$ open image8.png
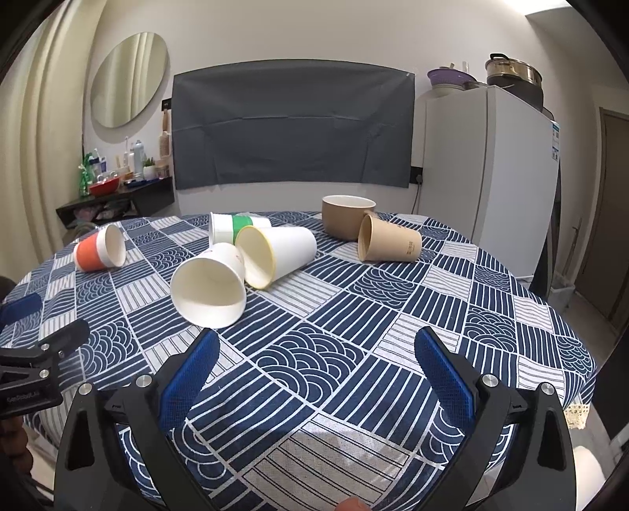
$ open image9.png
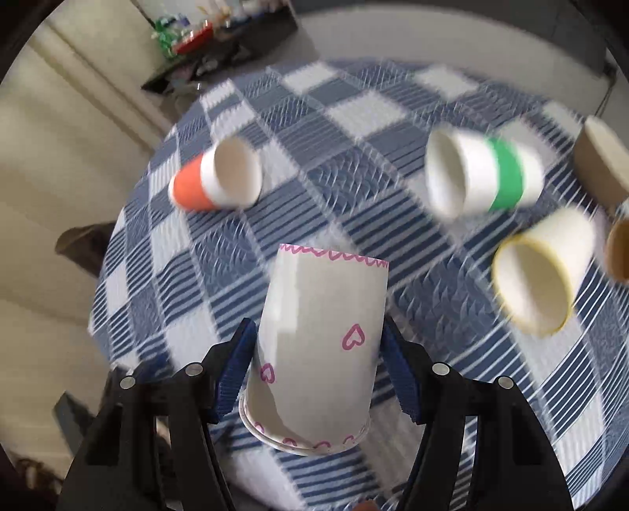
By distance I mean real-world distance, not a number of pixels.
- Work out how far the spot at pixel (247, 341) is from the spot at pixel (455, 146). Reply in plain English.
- About 18.0cm, straight-line.
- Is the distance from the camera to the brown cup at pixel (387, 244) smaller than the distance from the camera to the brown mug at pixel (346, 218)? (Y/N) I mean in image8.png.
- Y
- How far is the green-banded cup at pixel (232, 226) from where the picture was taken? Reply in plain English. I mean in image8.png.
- The depth is 32.7cm.
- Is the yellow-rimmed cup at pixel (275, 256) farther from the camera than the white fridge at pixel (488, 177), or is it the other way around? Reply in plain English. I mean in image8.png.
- The white fridge is further away.
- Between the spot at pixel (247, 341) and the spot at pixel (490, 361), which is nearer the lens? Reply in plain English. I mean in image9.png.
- The spot at pixel (247, 341) is nearer the lens.
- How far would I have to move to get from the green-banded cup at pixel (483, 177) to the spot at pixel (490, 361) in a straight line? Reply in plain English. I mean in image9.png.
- roughly 13.4cm
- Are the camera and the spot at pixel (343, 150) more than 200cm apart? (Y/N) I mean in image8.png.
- N
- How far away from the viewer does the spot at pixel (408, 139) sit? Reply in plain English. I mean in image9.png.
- Roughly 21.8cm from the viewpoint.
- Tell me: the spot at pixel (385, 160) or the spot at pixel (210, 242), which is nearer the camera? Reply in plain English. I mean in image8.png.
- The spot at pixel (210, 242) is closer to the camera.
